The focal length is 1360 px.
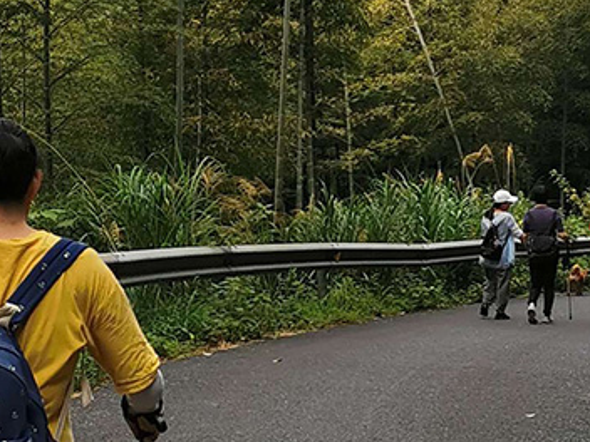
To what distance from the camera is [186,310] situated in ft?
40.3

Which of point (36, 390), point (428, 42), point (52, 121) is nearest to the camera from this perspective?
point (36, 390)

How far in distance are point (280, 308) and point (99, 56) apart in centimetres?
735

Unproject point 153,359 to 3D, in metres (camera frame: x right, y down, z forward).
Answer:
(-0.31, 0.31, 2.99)

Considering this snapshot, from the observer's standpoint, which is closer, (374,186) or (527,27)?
(374,186)

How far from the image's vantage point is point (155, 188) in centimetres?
1278

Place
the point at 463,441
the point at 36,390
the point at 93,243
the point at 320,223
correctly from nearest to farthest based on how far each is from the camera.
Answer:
the point at 36,390 → the point at 463,441 → the point at 93,243 → the point at 320,223

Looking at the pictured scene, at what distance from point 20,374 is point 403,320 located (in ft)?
44.6

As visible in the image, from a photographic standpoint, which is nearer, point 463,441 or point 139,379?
point 139,379

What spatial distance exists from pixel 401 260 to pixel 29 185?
49.3 ft

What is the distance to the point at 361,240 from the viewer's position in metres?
18.1

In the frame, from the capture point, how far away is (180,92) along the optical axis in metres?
18.4

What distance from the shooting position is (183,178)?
13.4 m

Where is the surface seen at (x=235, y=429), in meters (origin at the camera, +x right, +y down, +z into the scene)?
(-0.34, 1.21, 7.85)

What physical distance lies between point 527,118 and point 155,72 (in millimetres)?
10205

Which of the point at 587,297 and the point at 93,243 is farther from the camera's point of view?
the point at 587,297

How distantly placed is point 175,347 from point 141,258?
3.55 ft

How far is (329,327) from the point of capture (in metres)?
14.6

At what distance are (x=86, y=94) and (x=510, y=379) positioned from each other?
37.0 feet

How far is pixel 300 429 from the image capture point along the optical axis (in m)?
7.91

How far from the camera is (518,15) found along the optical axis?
28045 mm

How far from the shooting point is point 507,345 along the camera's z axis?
12937mm

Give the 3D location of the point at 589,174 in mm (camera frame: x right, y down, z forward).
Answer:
(6831, -1062, 32543)
